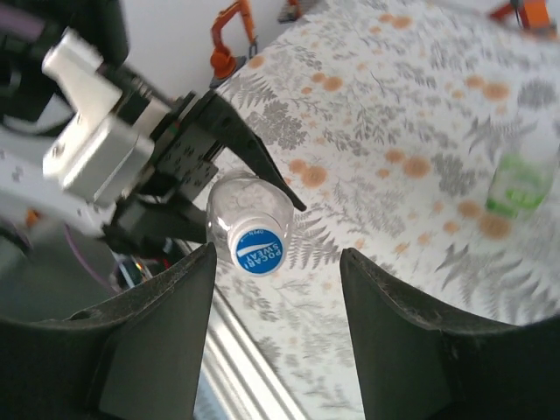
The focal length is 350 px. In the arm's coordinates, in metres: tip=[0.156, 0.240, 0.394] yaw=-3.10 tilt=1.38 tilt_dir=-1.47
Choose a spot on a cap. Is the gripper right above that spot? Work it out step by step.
Cap: pixel (261, 248)
Spot straight below the gripper: (363, 351)
Error right in the picture: about -0.015 m
Error up in the picture: about 0.012 m
Picture right, in the arm's axes = (cos(yaw), sin(yaw)) = (cos(-3.10), sin(-3.10)) = (-0.999, -0.042)
Picture up, in the arm's axes = (-sin(yaw), cos(yaw)) = (0.042, -0.999)
Move = error right * picture right + error up * picture up = -0.015 * (-0.999, -0.042) + 0.012 * (0.042, -0.999) = (0.015, -0.011) m
Goal = tip + move = (0.156, 0.240) + (0.015, -0.011) = (0.171, 0.229) m
Distance to move = sqrt(0.015^2 + (-0.011)^2) = 0.019 m
Lined up (within 0.02 m)? 0.019 < 0.02, so yes
